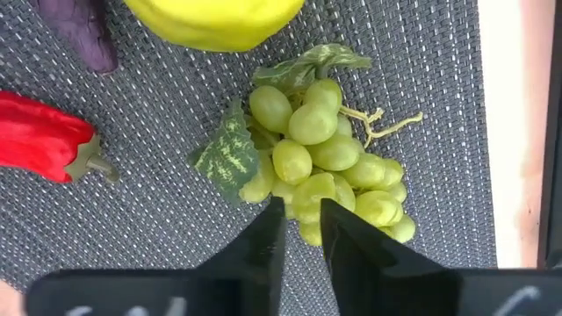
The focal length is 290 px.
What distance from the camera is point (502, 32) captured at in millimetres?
147

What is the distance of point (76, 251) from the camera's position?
21.4 cm

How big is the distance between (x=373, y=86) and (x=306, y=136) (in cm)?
6.2

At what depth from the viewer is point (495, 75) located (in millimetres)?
158

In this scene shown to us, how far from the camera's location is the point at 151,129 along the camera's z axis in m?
0.169

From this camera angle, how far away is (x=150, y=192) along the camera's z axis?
190 millimetres

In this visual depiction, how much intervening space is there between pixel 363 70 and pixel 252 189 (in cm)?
8.7

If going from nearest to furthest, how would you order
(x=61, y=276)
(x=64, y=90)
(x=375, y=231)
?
(x=61, y=276) < (x=375, y=231) < (x=64, y=90)

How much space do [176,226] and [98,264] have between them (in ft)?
0.256

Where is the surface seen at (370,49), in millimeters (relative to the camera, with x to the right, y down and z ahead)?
(48, -58, 149)

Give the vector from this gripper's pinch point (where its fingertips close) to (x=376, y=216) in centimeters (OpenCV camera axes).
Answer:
(3.7, 0.8, 2.8)

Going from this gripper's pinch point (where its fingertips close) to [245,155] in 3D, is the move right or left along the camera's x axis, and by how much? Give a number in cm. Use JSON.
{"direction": "left", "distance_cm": 2.5}

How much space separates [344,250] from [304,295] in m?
0.178

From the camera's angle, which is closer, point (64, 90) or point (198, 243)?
point (64, 90)

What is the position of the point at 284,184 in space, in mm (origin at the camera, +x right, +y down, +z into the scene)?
(3, 11, 135)

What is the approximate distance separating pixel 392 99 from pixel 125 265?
0.747 feet

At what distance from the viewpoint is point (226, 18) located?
0.293 ft

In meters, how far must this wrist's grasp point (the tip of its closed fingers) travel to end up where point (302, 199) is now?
0.019

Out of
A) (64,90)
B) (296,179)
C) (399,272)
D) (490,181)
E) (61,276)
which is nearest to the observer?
(61,276)

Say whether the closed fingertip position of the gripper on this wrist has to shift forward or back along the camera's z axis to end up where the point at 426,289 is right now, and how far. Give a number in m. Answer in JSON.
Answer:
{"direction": "back", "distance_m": 0.062}

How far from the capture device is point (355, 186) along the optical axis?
0.143 metres

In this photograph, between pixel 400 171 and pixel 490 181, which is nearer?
pixel 400 171

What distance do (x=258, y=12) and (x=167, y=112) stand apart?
9.5cm

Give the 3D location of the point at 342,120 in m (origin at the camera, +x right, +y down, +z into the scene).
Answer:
(0.032, -0.020, 0.142)

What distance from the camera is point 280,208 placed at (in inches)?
3.69

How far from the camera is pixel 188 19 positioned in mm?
89
